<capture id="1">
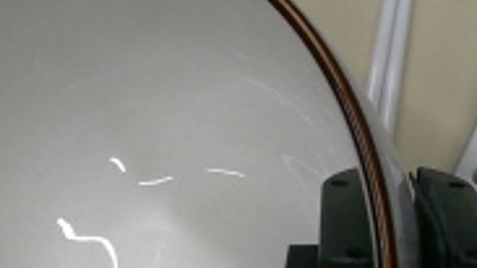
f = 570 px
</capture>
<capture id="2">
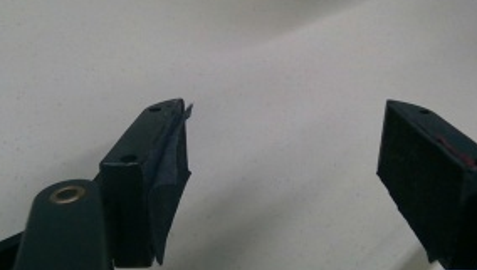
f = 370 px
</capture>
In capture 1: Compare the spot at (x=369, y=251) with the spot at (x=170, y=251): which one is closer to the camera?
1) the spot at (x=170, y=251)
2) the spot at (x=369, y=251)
2) the spot at (x=369, y=251)

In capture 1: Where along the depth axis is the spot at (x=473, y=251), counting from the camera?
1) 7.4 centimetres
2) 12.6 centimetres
1) 7.4 centimetres

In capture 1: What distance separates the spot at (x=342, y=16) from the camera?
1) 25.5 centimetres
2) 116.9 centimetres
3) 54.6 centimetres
1) 25.5 centimetres

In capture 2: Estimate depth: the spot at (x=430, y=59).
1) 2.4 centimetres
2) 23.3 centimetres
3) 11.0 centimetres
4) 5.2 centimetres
2) 23.3 centimetres

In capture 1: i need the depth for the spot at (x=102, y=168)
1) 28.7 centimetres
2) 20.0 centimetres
2) 20.0 centimetres

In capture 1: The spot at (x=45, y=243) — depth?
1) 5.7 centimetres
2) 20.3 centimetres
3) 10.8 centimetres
2) 20.3 centimetres

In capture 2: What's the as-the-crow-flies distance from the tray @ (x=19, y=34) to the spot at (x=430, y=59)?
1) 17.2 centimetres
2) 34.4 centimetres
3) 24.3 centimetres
3) 24.3 centimetres

